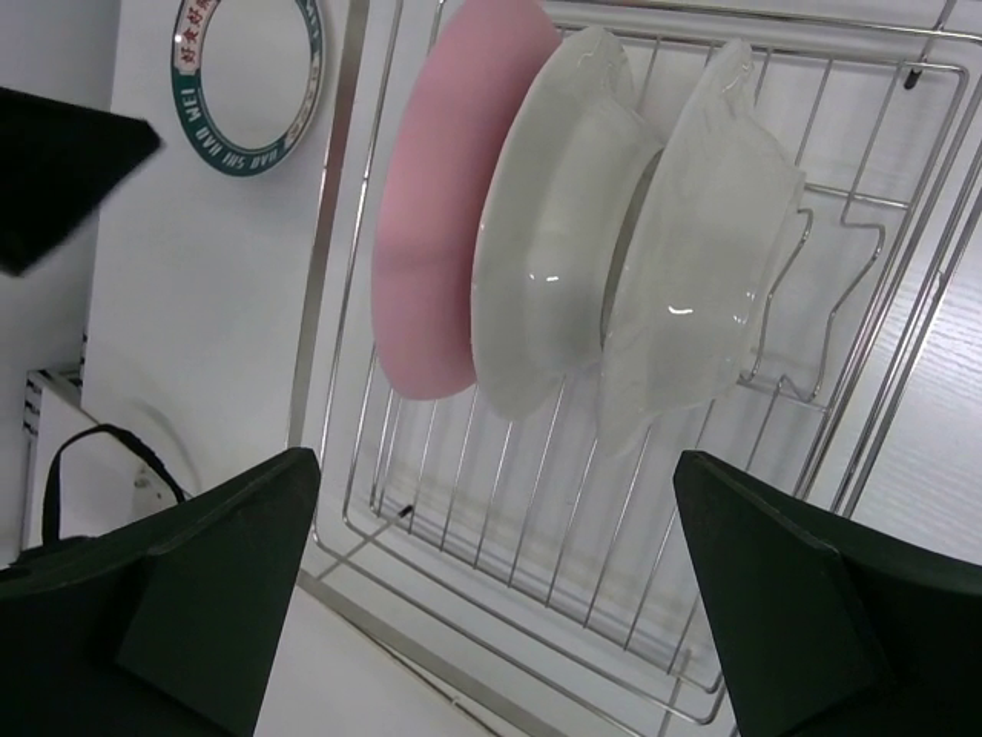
Which way should I jog the tool to line it up with the pink plate @ column 445, row 215, left or right?
[1] left
[2] right
-> 1
How far does the hand need to go straight ahead to be even with the pink plate @ column 445, row 215?
[1] 106 mm
[2] 75 mm
-> 1
